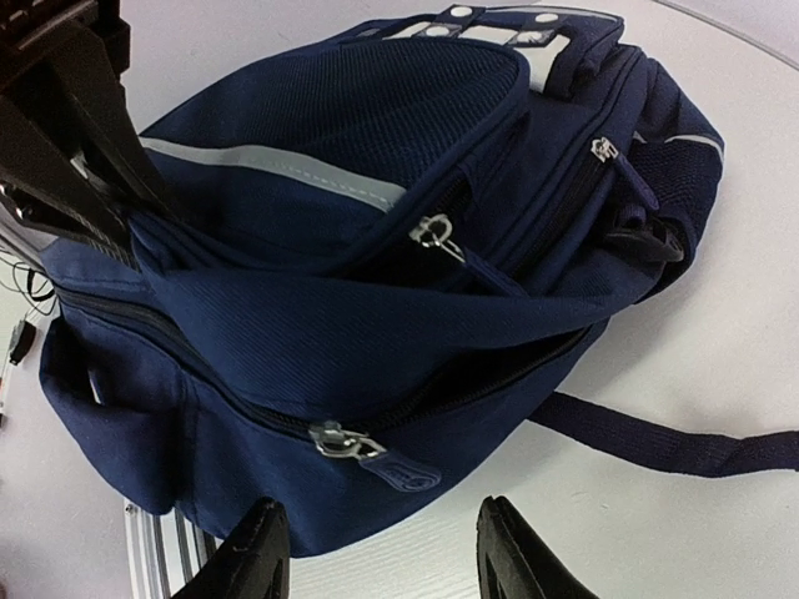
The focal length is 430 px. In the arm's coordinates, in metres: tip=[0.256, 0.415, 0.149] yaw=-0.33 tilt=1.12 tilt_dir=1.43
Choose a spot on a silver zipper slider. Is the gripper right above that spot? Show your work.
Silver zipper slider: pixel (337, 443)
Spot straight below the gripper: (495, 540)
Offset right in the image ≈ -0.012 m
Offset up in the image ≈ 0.018 m
Image right, in the arm's axes = (cos(yaw), sin(yaw)) = (cos(-0.33), sin(-0.33)) = (0.946, -0.324)
Image up, in the arm's axes = (-sin(yaw), cos(yaw)) = (0.324, 0.946)
Move = offset right · image right + offset up · image up = -0.012 · (0.946, -0.324) + 0.018 · (0.324, 0.946) = (-0.006, 0.021) m
New position = tip + move = (0.256, 0.415) + (-0.006, 0.021) = (0.250, 0.436) m
Distance to move = √((-0.006)² + 0.021²) = 0.022 m
Lined up (within 0.02 m)? 0.022 ≥ 0.02, so no
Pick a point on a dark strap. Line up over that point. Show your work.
Dark strap: pixel (651, 446)
Spot straight below the gripper: (495, 540)
Offset right in the image ≈ 0.093 m
Offset up in the image ≈ 0.035 m
Image right, in the arm's axes = (cos(yaw), sin(yaw)) = (cos(-0.33), sin(-0.33)) = (0.946, -0.324)
Image up, in the arm's axes = (-sin(yaw), cos(yaw)) = (0.324, 0.946)
Move = offset right · image right + offset up · image up = 0.093 · (0.946, -0.324) + 0.035 · (0.324, 0.946) = (0.099, 0.003) m
New position = tip + move = (0.256, 0.415) + (0.099, 0.003) = (0.355, 0.418) m
Distance to move = √(0.099² + 0.003²) = 0.099 m
Already lined up (within 0.02 m)? 0.099 ≥ 0.02, so no
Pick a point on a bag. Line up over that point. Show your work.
Bag: pixel (431, 200)
Spot straight below the gripper: (495, 540)
Offset right in the image ≈ 0.020 m (measured parallel to the ground, though from here the point appears left of the landing spot)
Offset up in the image ≈ 0.074 m
Image right, in the arm's axes = (cos(yaw), sin(yaw)) = (cos(-0.33), sin(-0.33)) = (0.946, -0.324)
Image up, in the arm's axes = (-sin(yaw), cos(yaw)) = (0.324, 0.946)
Move = offset right · image right + offset up · image up = 0.020 · (0.946, -0.324) + 0.074 · (0.324, 0.946) = (0.043, 0.064) m
New position = tip + move = (0.256, 0.415) + (0.043, 0.064) = (0.299, 0.479) m
Distance to move = √(0.043² + 0.064²) = 0.077 m
Already lined up (within 0.02 m)? 0.077 ≥ 0.02, so no
